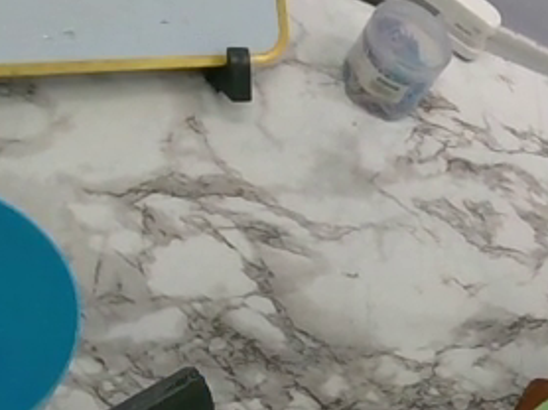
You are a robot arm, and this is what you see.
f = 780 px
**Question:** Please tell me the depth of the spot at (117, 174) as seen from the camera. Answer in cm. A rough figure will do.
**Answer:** 45

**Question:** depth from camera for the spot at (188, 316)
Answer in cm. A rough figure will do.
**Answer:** 42

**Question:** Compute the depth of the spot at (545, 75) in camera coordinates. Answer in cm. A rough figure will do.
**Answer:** 63

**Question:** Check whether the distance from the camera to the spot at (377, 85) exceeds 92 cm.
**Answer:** no

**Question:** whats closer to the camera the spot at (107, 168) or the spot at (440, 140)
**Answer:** spot at (107, 168)

